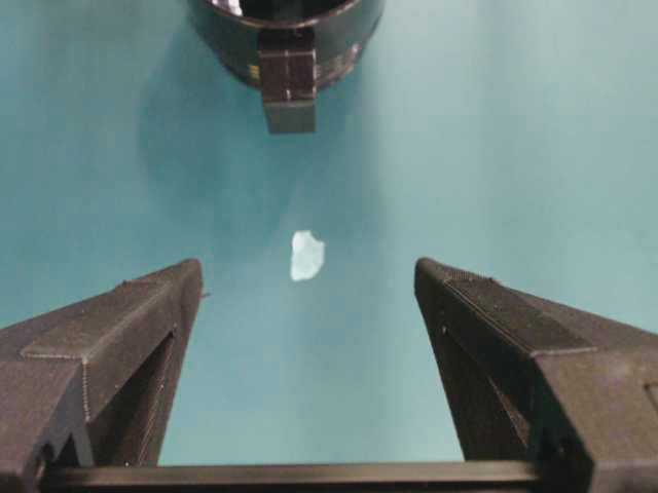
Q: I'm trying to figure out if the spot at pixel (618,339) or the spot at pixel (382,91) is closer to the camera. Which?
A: the spot at pixel (618,339)
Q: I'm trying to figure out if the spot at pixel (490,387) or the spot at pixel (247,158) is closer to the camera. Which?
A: the spot at pixel (490,387)
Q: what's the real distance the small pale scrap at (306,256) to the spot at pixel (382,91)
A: 0.069 m
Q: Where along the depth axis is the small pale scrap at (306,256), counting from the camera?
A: 0.241 m
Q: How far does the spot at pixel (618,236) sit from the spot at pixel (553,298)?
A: 0.034 m
